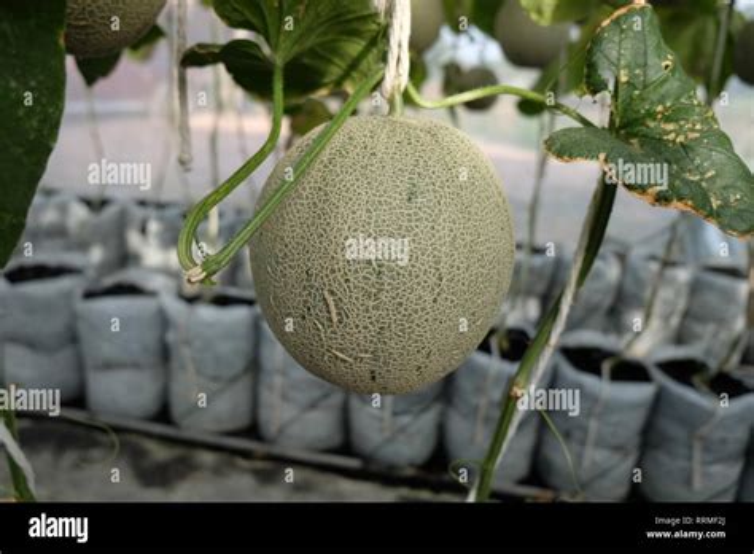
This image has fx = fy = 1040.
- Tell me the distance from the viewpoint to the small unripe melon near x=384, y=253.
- 50.5 centimetres
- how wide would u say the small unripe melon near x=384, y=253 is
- 12.9 centimetres
